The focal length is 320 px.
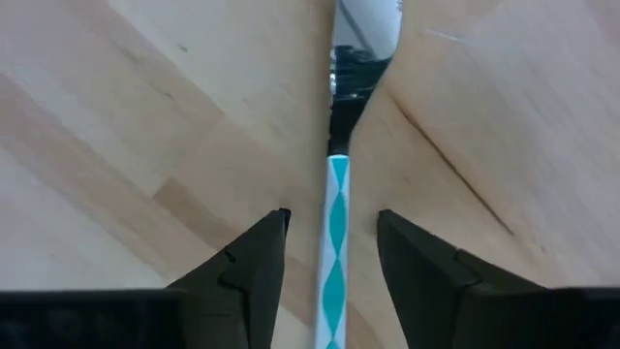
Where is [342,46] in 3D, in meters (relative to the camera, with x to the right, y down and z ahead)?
(0.010, -0.036, 0.089)

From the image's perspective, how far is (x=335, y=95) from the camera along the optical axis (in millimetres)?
94

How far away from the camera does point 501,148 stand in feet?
0.317

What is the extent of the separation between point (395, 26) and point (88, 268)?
0.155m

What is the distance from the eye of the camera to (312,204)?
0.112 m

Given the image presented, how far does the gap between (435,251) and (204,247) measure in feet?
0.291

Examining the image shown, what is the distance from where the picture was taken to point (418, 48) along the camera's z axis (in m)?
0.090

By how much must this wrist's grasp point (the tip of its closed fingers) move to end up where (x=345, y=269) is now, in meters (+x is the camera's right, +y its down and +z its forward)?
(0.003, 0.016, 0.003)

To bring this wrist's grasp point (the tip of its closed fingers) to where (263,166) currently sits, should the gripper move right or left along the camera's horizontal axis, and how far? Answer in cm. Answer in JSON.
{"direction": "left", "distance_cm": 2.6}

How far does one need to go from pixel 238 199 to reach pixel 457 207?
0.076 metres

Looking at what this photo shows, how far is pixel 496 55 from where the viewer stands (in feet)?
0.287

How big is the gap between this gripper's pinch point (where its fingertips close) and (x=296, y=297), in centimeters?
4.1

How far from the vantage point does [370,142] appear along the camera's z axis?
3.98 inches

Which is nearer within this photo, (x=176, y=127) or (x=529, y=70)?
(x=529, y=70)

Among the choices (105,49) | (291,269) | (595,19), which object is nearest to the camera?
(595,19)

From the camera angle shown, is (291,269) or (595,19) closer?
(595,19)

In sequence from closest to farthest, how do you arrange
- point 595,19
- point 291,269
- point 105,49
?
point 595,19 → point 105,49 → point 291,269

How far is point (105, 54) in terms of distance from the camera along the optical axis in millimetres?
103

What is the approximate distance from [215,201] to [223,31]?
0.192ft

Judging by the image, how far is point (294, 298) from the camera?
129 mm

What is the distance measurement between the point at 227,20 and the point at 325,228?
0.237ft

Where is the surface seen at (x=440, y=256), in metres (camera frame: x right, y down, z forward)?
(0.030, 0.019, 0.072)

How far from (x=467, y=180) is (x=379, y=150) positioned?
3.0 centimetres

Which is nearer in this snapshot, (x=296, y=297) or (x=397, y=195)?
(x=397, y=195)

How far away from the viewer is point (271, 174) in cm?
11.0

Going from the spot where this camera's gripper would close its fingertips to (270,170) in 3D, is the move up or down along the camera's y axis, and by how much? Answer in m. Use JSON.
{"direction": "up", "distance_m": 0.019}

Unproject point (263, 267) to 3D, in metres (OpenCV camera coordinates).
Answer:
(-0.010, 0.022, 0.073)
